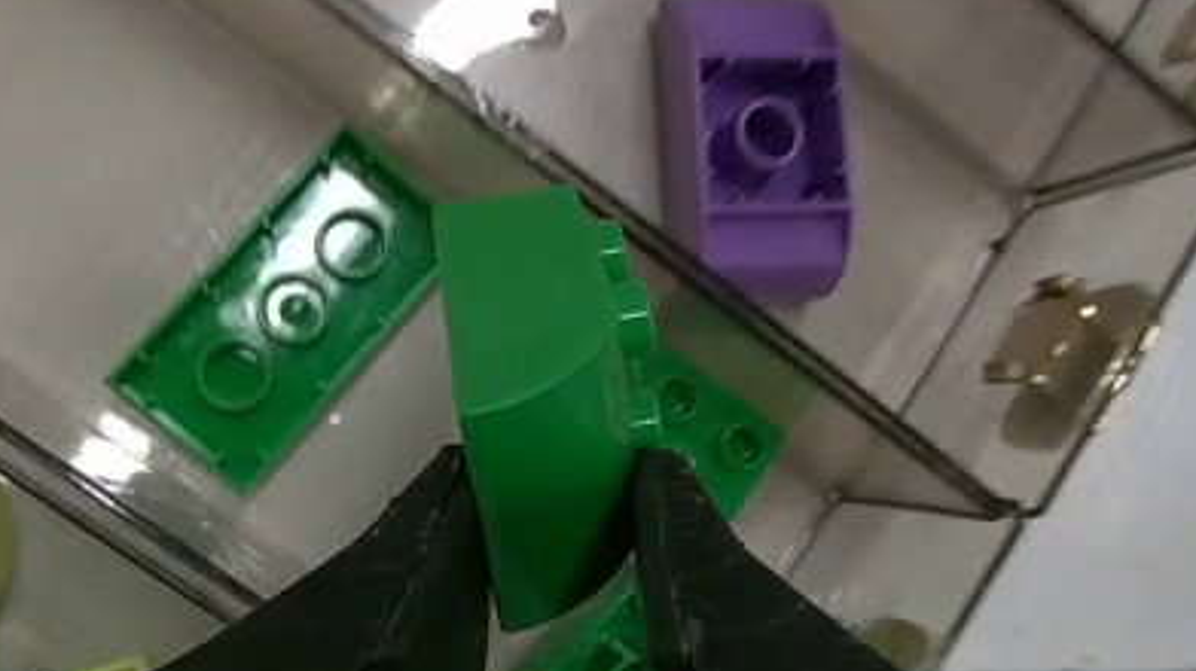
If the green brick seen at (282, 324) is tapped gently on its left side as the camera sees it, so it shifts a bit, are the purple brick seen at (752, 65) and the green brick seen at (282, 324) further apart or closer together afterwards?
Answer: closer together
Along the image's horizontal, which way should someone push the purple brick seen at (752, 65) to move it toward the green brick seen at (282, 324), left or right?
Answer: left
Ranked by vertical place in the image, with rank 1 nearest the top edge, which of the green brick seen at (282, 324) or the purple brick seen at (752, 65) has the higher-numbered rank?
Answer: the green brick
